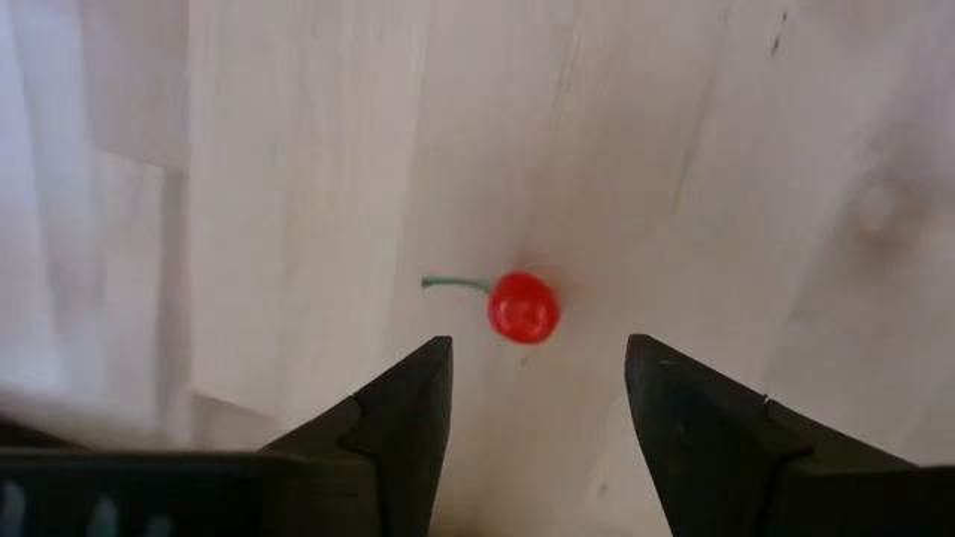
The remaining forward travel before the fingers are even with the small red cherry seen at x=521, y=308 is 5.0 cm.
